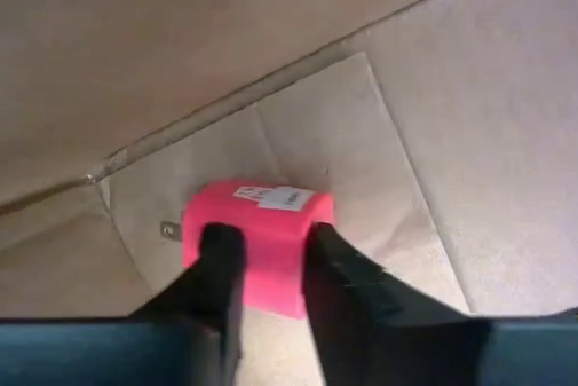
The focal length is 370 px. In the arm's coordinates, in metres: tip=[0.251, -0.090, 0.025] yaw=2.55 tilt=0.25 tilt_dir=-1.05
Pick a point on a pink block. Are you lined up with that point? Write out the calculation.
Pink block: pixel (267, 239)
Spot straight below the gripper: (278, 243)
Offset right in the image: about -0.003 m
Offset up in the image: about 0.002 m
Image right, in the arm's axes = (cos(yaw), sin(yaw)) = (cos(2.55), sin(2.55)) = (-0.830, 0.558)
Image up, in the arm's axes = (-sin(yaw), cos(yaw)) = (-0.558, -0.830)
Move = offset right * image right + offset up * image up = -0.003 * (-0.830, 0.558) + 0.002 * (-0.558, -0.830) = (0.001, -0.003) m
Target = tip + move = (0.251, -0.090) + (0.001, -0.003) = (0.252, -0.093) m
Length of the move = sqrt(0.001^2 + (-0.003)^2) = 0.003 m
Lined up (within 0.02 m)? 0.003 < 0.02, so yes
